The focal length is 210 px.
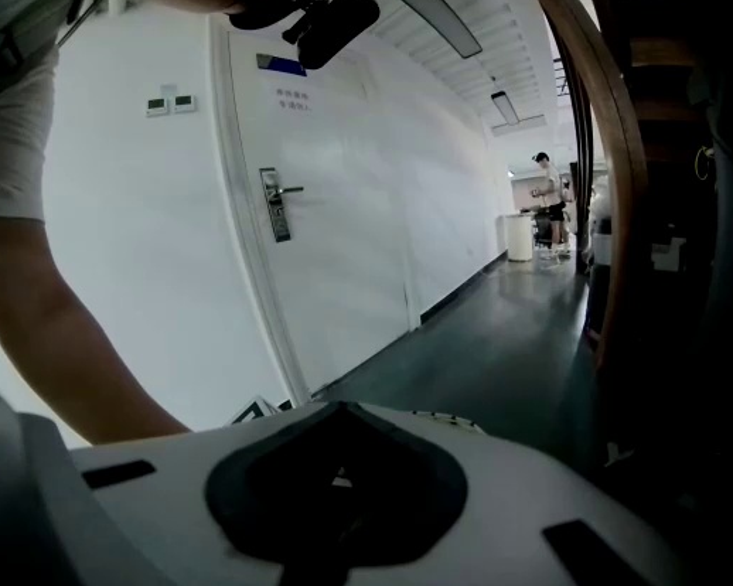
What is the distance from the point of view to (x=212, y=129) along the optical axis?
61.0 centimetres

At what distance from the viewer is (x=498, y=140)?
3.589 metres

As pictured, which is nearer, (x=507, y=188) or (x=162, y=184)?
(x=162, y=184)

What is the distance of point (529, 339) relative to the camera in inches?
46.88

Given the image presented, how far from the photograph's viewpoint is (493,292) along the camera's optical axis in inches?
81.07

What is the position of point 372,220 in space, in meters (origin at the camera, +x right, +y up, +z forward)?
(0.042, 0.437, 1.245)

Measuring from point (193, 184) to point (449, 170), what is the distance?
7.063 ft

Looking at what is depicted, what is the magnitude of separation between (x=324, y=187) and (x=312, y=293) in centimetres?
54.1

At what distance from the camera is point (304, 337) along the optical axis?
98.1cm

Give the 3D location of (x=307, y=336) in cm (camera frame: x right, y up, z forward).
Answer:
(-28.5, -21.0, 99.4)

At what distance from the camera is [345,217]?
43.65 inches

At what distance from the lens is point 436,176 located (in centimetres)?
176.2

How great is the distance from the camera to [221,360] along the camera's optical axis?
71.4 cm

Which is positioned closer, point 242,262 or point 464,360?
point 242,262

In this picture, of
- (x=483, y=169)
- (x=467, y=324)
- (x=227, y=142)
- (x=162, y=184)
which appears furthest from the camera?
(x=483, y=169)

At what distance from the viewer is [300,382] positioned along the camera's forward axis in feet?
3.165

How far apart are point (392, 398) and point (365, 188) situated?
3.796ft

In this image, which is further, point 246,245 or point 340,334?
point 340,334

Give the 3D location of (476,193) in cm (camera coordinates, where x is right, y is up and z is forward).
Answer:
(141.3, 127.5, 247.3)

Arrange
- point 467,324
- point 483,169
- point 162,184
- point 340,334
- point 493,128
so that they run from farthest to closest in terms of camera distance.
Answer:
1. point 493,128
2. point 483,169
3. point 467,324
4. point 340,334
5. point 162,184

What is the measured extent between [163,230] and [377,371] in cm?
123.0

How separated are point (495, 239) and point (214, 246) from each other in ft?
12.052

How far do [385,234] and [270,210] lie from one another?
0.723 m
